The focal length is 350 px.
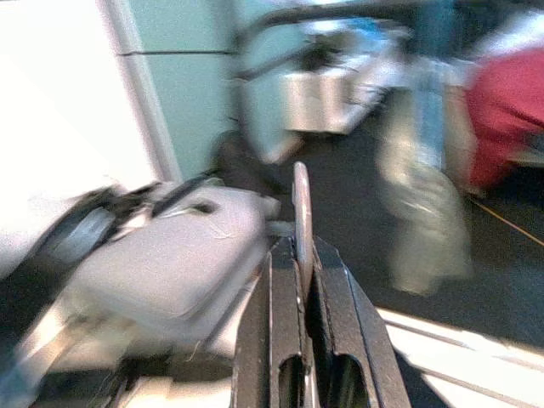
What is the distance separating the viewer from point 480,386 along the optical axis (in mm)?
812

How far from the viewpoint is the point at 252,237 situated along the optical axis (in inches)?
36.54

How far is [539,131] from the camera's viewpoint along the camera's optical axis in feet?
3.39

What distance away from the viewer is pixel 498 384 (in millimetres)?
831

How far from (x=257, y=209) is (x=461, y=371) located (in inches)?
26.97

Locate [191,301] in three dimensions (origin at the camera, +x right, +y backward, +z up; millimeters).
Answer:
(-197, -815, -243)

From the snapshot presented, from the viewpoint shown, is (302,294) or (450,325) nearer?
(302,294)

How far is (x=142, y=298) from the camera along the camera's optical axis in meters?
0.83

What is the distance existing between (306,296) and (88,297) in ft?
3.25

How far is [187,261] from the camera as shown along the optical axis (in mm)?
888

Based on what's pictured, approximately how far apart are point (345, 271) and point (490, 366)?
102.5 cm

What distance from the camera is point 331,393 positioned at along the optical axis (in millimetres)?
69

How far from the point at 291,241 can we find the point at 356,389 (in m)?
0.04

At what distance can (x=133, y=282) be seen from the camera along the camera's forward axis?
2.797 feet

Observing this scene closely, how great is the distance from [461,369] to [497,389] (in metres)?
0.08

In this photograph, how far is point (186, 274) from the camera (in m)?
0.86

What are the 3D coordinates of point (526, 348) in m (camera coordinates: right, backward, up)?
(0.652, -0.879, -0.382)

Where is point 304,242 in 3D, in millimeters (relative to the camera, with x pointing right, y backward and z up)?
(8, -90, -11)
